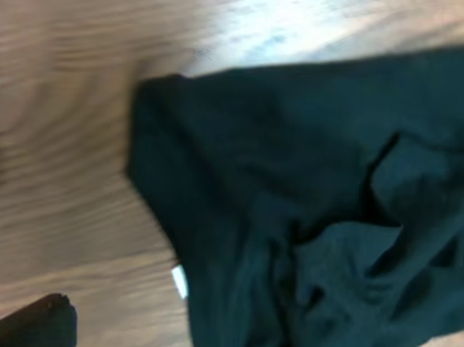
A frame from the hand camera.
Question: If the gripper moved sideways into the small white tag at 179,277, which side of the gripper, left or right, would lead into the contact, as the camera sees it? Return JSON.
Answer: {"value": "left"}

Question: To slide the dark cloth at 384,193 toward the centre of the photo, which side of it should I push, left or right? Return JSON.
Answer: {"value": "right"}

